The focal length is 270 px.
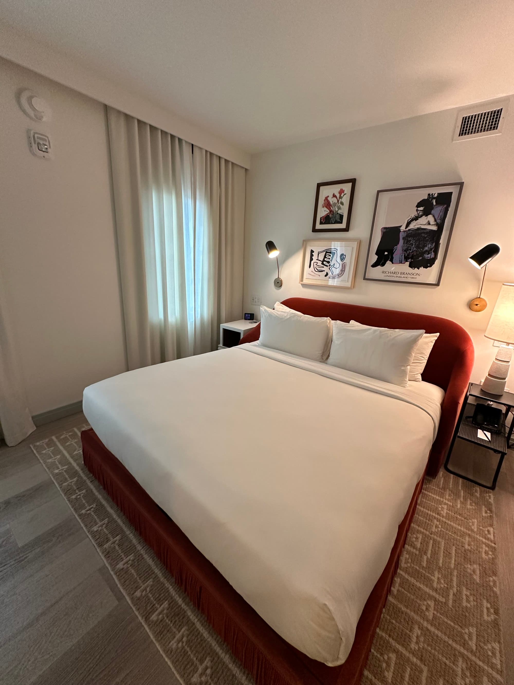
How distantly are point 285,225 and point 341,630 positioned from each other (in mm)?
3177

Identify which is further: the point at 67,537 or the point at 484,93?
the point at 484,93

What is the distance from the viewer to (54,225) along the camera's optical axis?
208cm

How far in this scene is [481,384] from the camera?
213 cm

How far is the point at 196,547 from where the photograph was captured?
1.08 metres

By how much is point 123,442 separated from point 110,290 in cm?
165

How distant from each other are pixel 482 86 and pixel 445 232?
91 centimetres

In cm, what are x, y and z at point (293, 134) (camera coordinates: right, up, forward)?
(36, 205, 267)

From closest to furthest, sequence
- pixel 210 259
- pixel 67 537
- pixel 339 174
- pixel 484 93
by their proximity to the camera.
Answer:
pixel 67 537 < pixel 484 93 < pixel 339 174 < pixel 210 259

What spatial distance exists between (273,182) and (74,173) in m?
1.97

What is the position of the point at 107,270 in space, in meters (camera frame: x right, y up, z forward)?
(-1.34, 0.65, 2.43)

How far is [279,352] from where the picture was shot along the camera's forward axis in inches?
99.3

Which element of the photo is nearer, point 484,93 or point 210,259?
point 484,93

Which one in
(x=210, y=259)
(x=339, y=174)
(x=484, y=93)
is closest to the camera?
(x=484, y=93)

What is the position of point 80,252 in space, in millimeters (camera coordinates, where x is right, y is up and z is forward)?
(-1462, 744, 2242)

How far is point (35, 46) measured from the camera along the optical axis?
1.71 meters

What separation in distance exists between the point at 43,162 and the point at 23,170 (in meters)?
0.16

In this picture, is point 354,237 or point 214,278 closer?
point 354,237

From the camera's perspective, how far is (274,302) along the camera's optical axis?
3.41 m

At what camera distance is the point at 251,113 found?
233cm

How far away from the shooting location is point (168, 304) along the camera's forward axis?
2.89 meters

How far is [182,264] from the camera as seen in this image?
9.48 ft

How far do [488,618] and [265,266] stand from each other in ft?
10.5
